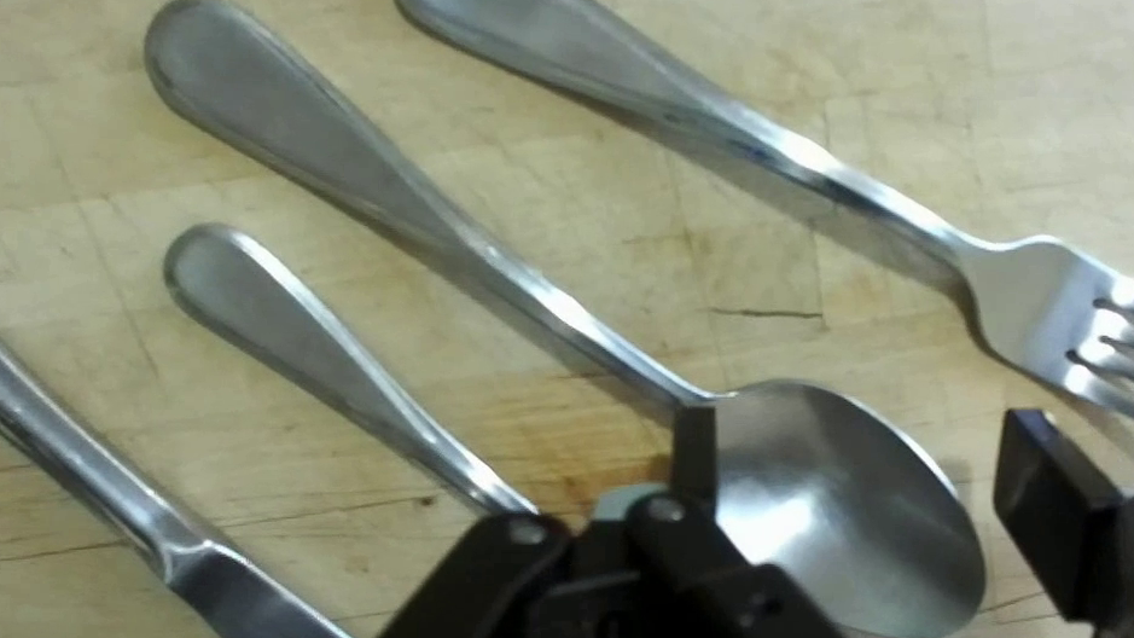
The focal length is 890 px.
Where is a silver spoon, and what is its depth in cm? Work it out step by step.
Pixel: (839, 508)
Edge pixels: (157, 15), (977, 604)
Size in pixels = sqrt((977 - 157)^2 + (604 - 15)^2) = 1010 px
True size ≈ 19.8 cm
Depth = focal length * true size / size in pixels = 890 * 19.8 / 1010 = 17.4 cm
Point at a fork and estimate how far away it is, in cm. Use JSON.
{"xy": [1076, 323], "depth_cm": 18.6}
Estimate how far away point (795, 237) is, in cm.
18.4
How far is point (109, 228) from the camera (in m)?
0.178
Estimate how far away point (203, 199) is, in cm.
17.8
